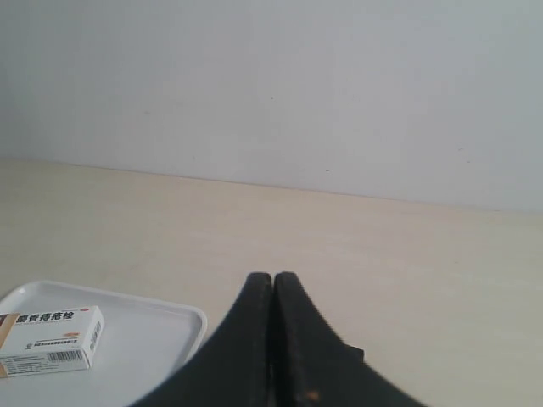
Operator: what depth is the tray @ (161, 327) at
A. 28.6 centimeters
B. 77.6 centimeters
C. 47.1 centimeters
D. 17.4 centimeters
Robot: C.
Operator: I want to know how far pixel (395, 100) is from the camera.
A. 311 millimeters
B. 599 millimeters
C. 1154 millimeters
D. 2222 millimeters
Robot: B.
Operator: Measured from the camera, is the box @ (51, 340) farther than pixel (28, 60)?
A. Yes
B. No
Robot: B.
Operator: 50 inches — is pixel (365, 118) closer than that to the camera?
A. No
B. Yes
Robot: B.
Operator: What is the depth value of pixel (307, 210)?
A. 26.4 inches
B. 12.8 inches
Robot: A.
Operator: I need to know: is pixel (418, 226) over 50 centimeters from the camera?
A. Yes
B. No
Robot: A.
